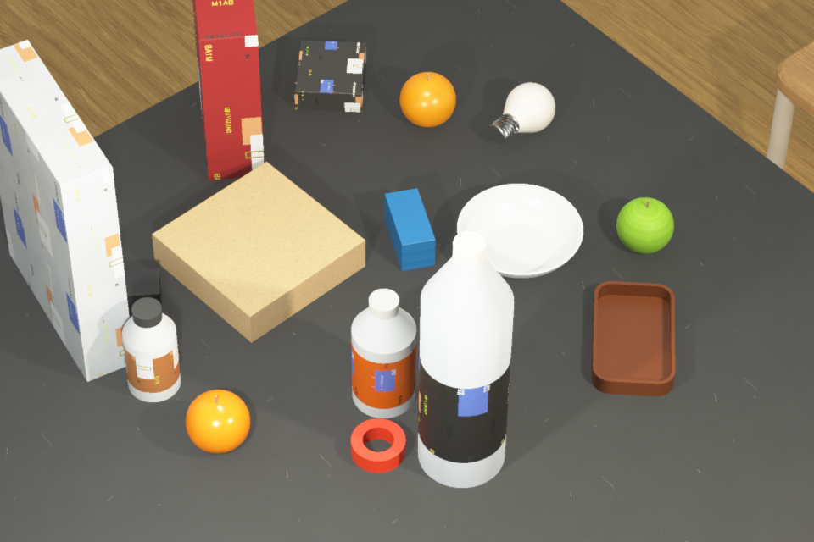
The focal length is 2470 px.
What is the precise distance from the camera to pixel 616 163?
2.781 metres

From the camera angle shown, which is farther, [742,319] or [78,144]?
[742,319]

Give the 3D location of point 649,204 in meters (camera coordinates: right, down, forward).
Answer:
(0.261, -0.072, 2.659)

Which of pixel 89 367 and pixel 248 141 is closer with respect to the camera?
pixel 89 367

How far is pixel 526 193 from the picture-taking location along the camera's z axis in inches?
106.66

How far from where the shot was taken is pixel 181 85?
411.7 centimetres

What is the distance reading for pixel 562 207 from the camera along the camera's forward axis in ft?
8.839

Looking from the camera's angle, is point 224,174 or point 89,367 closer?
point 89,367

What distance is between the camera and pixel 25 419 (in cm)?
252.4

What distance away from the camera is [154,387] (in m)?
2.523

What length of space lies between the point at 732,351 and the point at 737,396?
61mm

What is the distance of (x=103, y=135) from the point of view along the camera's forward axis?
2804 mm

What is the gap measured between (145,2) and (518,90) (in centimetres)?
160.1

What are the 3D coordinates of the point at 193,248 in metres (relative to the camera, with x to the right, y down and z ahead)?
(-0.227, -0.024, 2.629)

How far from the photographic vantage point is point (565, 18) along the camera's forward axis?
294.5 cm

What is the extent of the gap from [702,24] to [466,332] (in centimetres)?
204.0

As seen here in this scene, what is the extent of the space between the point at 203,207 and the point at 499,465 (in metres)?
0.451

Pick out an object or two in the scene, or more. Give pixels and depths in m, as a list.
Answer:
- box [229, 86]: 2.656 m
- bottle [151, 352]: 2.483 m
